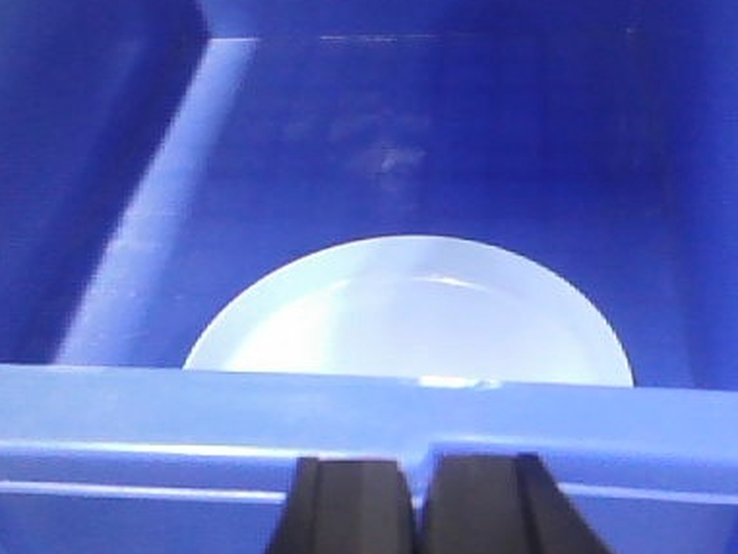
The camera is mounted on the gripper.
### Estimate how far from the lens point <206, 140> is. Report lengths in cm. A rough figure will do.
Point <206, 140> sits about 57 cm away.

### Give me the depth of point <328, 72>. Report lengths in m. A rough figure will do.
Roughly 0.61 m.

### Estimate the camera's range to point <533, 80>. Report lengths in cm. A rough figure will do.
About 58 cm.

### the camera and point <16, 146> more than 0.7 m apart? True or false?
False

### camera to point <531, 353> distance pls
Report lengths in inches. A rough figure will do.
Depth: 16 in.

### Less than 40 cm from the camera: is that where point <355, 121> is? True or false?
False

